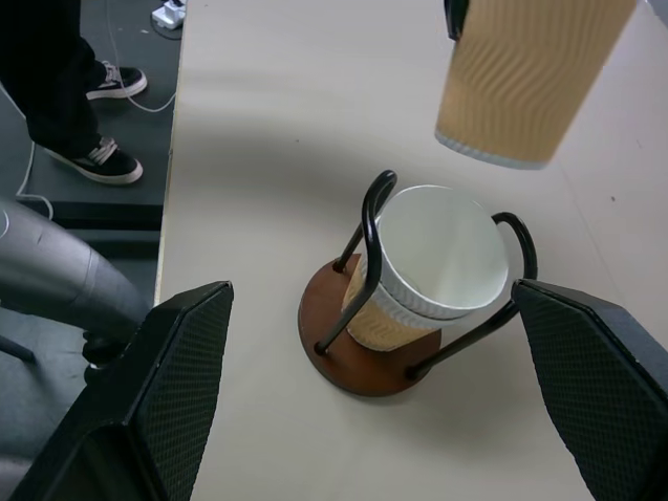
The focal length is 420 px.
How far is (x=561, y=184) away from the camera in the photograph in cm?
43.8

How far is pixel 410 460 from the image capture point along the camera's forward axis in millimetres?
264

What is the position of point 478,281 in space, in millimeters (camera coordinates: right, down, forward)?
(81, 17, 232)

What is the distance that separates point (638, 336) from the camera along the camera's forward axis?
0.069 meters

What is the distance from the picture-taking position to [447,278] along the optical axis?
10.18 inches

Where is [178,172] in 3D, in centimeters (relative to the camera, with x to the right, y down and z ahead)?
(-12.2, -6.2, 32.5)

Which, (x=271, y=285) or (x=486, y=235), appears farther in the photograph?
(x=271, y=285)

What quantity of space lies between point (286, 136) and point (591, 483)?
0.344m

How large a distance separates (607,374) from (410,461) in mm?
226

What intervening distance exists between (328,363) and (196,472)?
0.669 ft

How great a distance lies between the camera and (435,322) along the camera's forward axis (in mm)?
214

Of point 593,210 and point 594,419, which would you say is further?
point 593,210

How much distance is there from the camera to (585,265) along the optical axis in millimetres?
390

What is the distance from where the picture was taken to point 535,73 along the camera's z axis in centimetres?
15.5

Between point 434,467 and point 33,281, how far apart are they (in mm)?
425

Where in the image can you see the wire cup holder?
[361, 350]

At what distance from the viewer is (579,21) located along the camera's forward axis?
144mm

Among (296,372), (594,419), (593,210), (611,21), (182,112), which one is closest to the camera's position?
(594,419)
